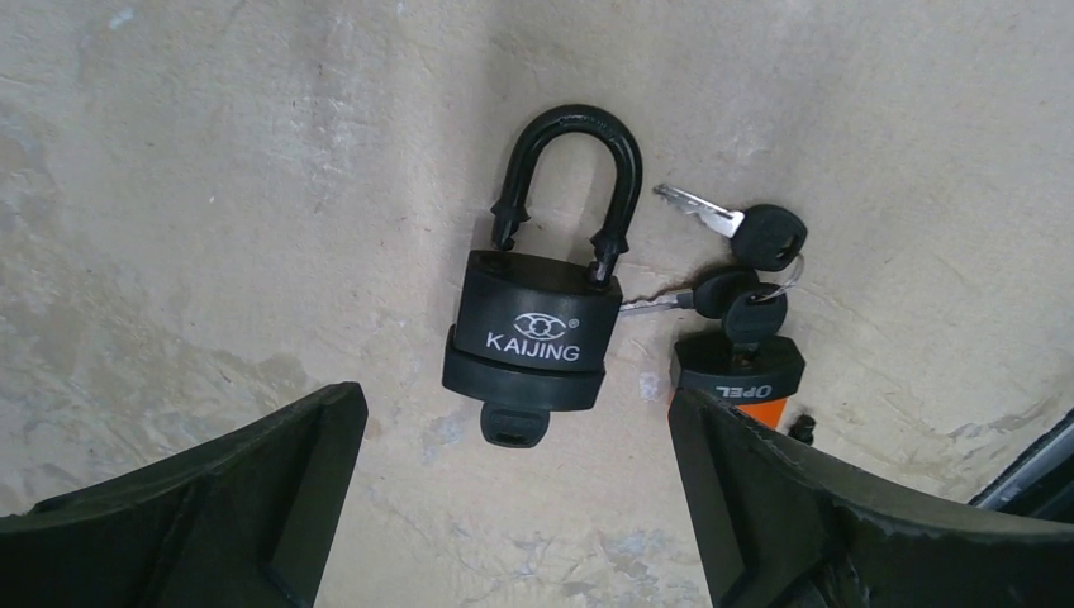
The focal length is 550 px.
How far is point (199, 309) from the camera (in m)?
0.208
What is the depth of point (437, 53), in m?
0.159
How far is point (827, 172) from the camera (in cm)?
17.8
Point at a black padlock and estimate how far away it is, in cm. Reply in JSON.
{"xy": [538, 307], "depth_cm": 17.6}
